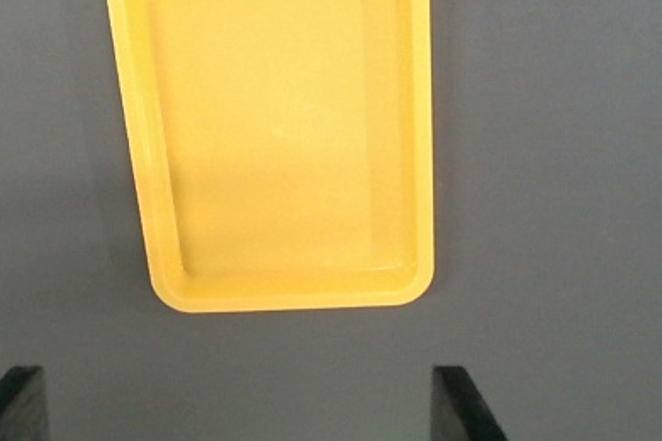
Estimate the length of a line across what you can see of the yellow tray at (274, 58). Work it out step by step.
Real span ≈ 26.5 cm
Opposite edges: (127, 131), (430, 116)
Span in pixels = √((430 - 127)² + (131 - 116)²) = 303 px
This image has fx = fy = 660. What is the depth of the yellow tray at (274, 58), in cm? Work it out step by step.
Depth = focal length × real span / span in pixels = 660 × 26.5 / 303 = 57.7 cm
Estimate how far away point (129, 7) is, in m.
0.556
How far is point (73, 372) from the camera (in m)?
0.699
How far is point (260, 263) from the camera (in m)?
0.644
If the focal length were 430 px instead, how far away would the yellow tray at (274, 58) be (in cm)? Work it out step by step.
Depth = focal length × real span / span in pixels = 430 × 26.5 / 303 = 37.6 cm
